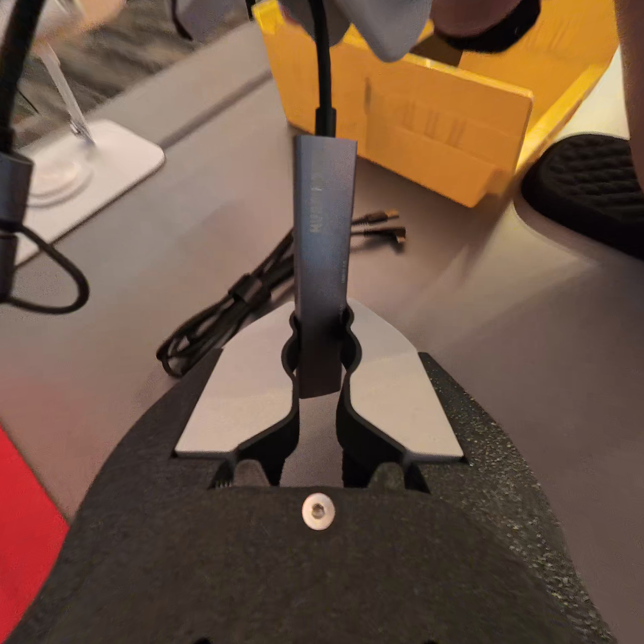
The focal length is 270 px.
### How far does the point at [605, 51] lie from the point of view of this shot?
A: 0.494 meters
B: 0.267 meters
B

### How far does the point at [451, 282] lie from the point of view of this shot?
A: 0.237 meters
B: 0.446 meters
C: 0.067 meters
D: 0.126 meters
A

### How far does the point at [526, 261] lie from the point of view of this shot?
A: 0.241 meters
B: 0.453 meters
A

